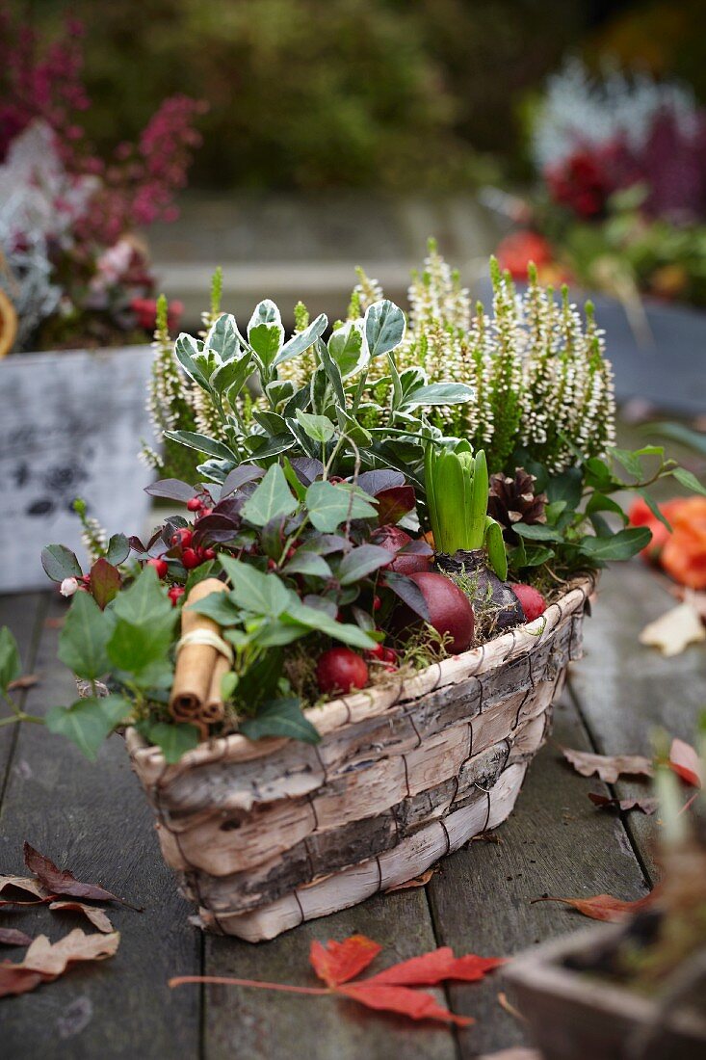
Can you tell how far the basket rim seen at column 373, row 696 is from the camera?
Answer: 77.7 cm
Can you tell how far the spot at pixel column 382, row 607 is from the camera?
Answer: 84.1 cm
Can you tell how far the wicker basket in background seen at column 359, row 782 is from the camera?
Answer: 79.7 cm
Can you tell how far the dry fallen leaf seen at column 381, row 983 is from the camera?
Answer: 78.2 cm
Can you tell how far the cinnamon stick bundle seen at column 199, row 663 is from the camera?
Answer: 74.9 cm
Can you tell how far the pine cone seen at column 515, row 501 is from the camera?
Answer: 93.0 cm
Tell me the distance between the camera and the spot at pixel column 656, row 631.
Answer: 121.0 cm
